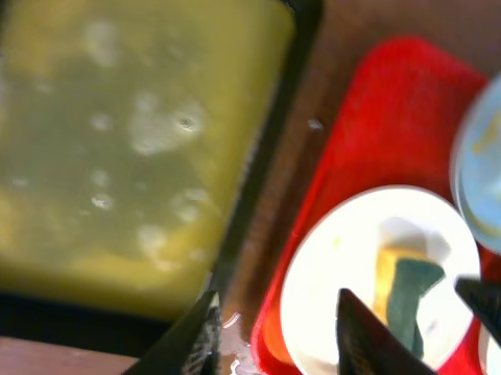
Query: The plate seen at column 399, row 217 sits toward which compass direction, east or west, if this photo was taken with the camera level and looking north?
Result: East.
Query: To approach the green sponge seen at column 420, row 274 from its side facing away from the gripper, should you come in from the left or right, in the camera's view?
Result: Right.
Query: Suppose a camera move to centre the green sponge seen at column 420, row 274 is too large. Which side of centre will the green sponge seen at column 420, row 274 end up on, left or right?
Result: Left.
